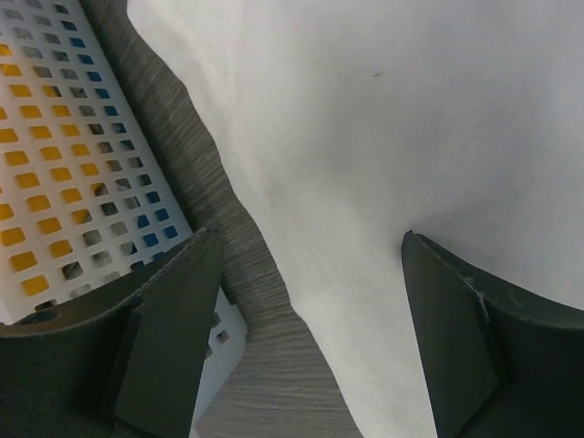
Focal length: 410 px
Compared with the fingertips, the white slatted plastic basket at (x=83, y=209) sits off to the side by 0.103 m left.
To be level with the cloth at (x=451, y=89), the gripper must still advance 0.025 m.
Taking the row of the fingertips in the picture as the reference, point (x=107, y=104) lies above it.
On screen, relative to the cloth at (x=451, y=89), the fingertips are lower.
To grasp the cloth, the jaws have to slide right.
